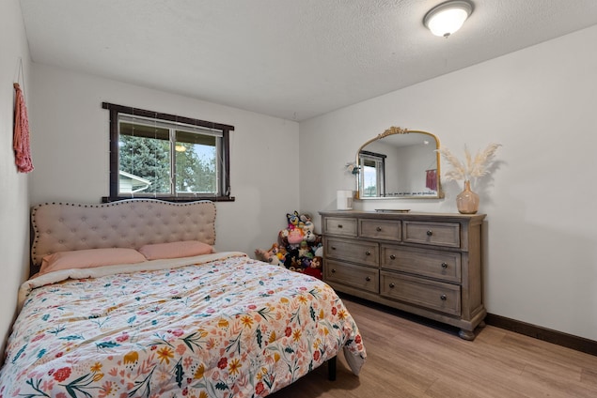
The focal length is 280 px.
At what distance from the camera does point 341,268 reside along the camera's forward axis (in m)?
3.31

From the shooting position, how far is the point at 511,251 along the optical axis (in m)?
2.49

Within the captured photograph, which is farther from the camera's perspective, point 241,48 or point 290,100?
point 290,100

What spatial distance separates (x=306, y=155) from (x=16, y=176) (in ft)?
11.1

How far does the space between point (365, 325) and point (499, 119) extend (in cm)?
229

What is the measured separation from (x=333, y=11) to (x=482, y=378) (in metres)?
2.66

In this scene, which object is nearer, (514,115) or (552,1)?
(552,1)

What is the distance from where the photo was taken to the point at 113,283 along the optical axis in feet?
6.67

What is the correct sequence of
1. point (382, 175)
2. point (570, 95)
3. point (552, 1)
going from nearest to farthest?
point (552, 1) → point (570, 95) → point (382, 175)

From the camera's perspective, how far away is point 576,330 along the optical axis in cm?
217

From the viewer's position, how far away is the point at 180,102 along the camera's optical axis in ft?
11.1

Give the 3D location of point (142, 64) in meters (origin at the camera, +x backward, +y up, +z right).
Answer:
(-2.60, 1.26, -1.46)

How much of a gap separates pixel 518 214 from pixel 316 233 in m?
2.53

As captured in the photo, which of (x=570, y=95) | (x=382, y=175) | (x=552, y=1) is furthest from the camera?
(x=382, y=175)

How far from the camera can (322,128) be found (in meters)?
4.19

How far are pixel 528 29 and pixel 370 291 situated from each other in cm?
266

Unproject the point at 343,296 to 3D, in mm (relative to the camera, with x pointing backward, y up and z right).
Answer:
(-3437, -1209, 560)

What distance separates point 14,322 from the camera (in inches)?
62.9

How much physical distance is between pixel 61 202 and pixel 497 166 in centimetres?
413

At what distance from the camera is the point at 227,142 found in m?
3.78

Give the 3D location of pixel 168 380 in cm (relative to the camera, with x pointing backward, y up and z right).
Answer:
(-111, -73, -52)

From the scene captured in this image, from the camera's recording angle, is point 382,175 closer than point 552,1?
No

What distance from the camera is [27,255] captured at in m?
2.34
